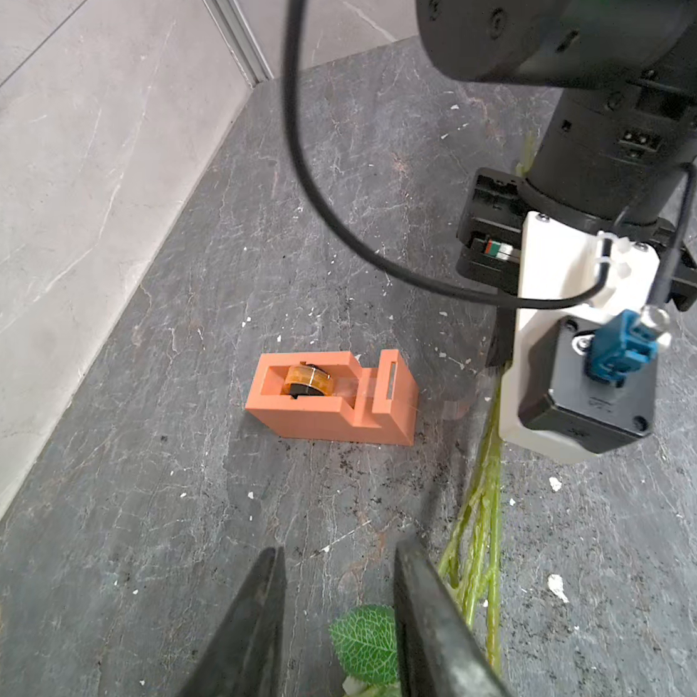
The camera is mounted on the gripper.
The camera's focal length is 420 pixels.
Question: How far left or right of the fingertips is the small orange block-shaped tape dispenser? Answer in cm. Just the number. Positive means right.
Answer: 0.6

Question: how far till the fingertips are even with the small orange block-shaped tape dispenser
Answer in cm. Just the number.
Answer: 19.4

